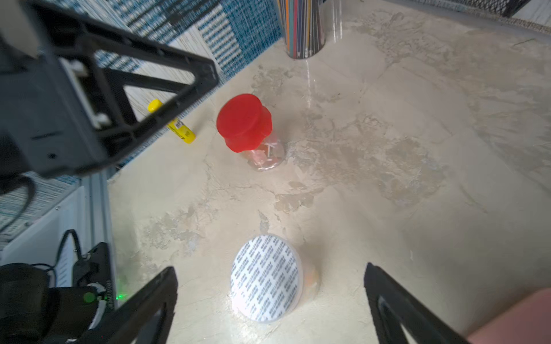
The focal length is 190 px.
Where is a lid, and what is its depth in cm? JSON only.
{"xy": [244, 121], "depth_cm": 23.8}
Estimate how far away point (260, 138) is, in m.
0.246
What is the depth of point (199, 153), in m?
0.388
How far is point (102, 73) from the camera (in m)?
0.089
